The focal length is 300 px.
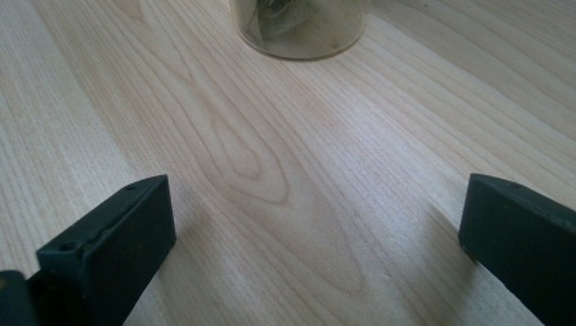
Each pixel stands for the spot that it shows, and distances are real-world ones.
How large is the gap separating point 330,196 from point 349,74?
5.7 cm

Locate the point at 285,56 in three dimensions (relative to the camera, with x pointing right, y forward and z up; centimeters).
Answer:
(-0.1, 13.1, 4.7)

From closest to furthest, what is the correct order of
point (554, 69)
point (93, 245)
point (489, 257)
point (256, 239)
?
point (93, 245), point (489, 257), point (256, 239), point (554, 69)

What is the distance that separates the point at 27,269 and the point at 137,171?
0.043 meters

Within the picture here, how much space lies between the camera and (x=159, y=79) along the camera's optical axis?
127 mm

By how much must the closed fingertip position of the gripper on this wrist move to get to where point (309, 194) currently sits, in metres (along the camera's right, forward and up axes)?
(-0.001, -0.010, -0.005)

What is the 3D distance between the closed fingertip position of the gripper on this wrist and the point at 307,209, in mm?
15

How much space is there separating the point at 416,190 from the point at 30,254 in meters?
0.129

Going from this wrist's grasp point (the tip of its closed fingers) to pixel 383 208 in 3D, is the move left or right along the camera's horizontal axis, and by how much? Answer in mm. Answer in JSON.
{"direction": "right", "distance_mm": 24}

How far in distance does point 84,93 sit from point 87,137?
24 millimetres

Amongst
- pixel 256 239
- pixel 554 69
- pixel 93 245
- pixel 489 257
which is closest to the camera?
pixel 93 245

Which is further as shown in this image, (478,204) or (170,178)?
(170,178)

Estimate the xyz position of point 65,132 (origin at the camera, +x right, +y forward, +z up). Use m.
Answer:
(-0.087, 0.115, 0.012)

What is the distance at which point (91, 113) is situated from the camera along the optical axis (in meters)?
0.119

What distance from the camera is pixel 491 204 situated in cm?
7.3

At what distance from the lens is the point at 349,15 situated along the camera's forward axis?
4.86 inches

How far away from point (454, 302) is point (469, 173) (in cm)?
4.5

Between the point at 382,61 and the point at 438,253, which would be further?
the point at 382,61

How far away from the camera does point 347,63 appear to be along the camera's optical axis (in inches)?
5.14

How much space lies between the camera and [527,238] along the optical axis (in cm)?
6.4

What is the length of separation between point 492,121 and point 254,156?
0.310ft

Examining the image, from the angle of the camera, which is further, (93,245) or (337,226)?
(337,226)

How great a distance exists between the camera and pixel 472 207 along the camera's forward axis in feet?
0.259

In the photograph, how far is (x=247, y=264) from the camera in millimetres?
93

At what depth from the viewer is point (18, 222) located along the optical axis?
0.099 meters

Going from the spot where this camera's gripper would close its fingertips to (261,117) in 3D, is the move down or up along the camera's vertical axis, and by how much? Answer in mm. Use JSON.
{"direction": "up", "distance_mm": 25}

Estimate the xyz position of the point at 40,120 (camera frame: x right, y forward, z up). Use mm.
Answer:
(-99, 118, 17)
